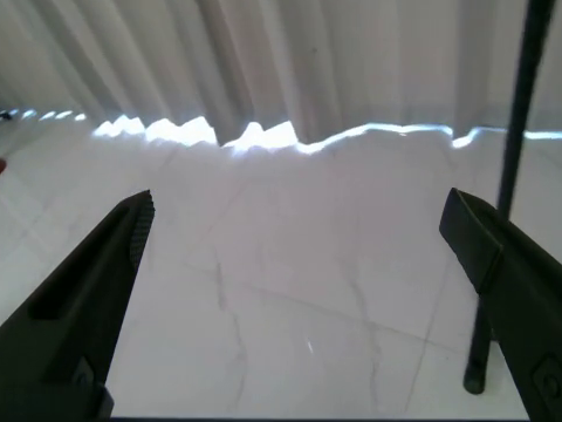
Estimate how far from the lens the point at (364, 52) is. (in m) Roughly is fine. Leave out the unit.
1.3
I'm wondering how far the point at (329, 194) is from the point at (211, 311). (in m) Roughly is fine. Leave out the unit.
0.6
Depth of the point at (275, 76) from the viewer? (in m) Roughly is fine. Leave out the unit.
1.4
How far does the point at (211, 311) lie from the point of view of this shot? (in m) Roughly is fine. Leave out the unit.
1.1
